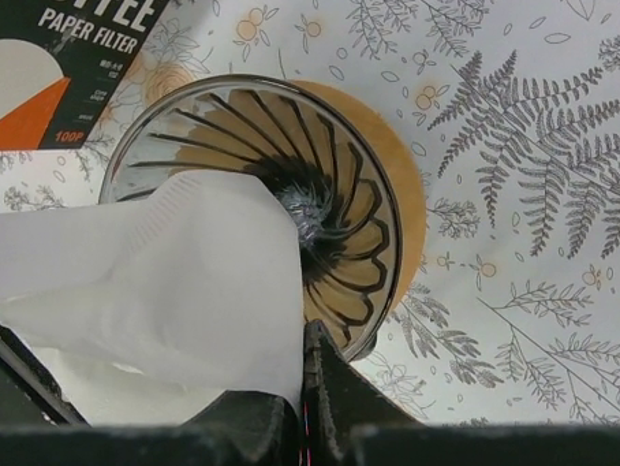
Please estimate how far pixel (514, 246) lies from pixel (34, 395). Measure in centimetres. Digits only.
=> 38.4
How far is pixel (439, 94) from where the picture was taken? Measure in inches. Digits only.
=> 12.3
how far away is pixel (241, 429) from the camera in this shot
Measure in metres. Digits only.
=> 0.075
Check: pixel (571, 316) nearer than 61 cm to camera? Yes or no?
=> Yes
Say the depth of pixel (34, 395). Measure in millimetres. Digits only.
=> 427
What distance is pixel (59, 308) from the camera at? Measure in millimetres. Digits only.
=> 119
